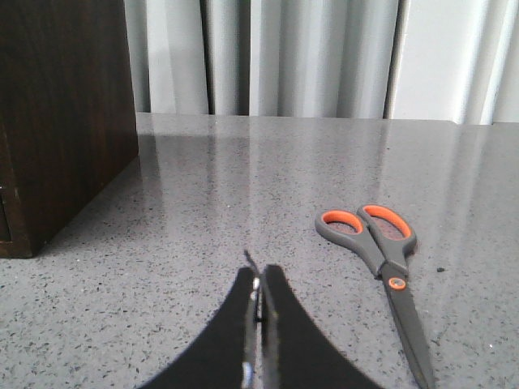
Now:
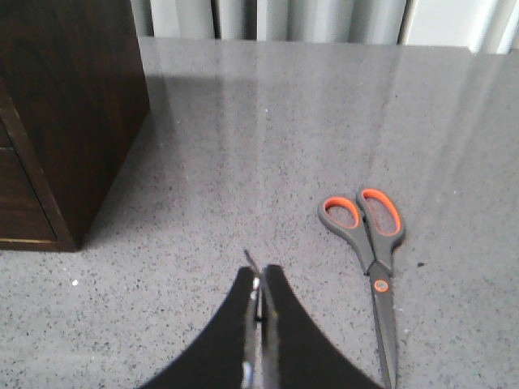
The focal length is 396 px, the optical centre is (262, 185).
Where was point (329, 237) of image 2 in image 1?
[330, 247]
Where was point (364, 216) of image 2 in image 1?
[368, 226]
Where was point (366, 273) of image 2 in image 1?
[377, 275]
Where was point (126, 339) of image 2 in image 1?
[73, 340]
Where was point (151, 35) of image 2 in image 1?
[147, 111]
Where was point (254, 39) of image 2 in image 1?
[246, 115]
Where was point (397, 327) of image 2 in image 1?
[424, 327]
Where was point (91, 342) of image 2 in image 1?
[25, 342]
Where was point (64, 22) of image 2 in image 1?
[58, 12]
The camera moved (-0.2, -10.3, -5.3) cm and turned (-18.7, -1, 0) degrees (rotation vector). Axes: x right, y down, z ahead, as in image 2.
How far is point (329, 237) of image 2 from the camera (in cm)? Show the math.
Same point in image 1: (330, 247)
Lens distortion: small
With the camera's turn undone = (330, 247) rotated by (18.7, 1, 0) degrees = (337, 117)
Disparity in y = 117 - 237 = -120 px
Pixels from centre = 117 - 185 = -68 px
Depth = (focal length * move down - pixels from centre * move ahead) / disparity = (396 * (-10.3) - (-68) * (-5.3)) / (-120) = (-4078.8 - 360.4) / (-120) = -4439.2 / (-120) = 37.0 cm
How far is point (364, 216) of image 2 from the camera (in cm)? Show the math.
Same point in image 1: (368, 226)
Lens distortion: small
With the camera's turn undone = (368, 226) rotated by (18.7, 1, 0) degrees = (378, 95)
Disparity in y = 95 - 216 = -121 px
Pixels from centre = 95 - 185 = -90 px
Depth = (focal length * move down - pixels from centre * move ahead) / disparity = (396 * (-10.3) - (-90) * (-5.3)) / (-121) = (-4078.8 - 477) / (-121) = -4555.8 / (-121) = 37.7 cm
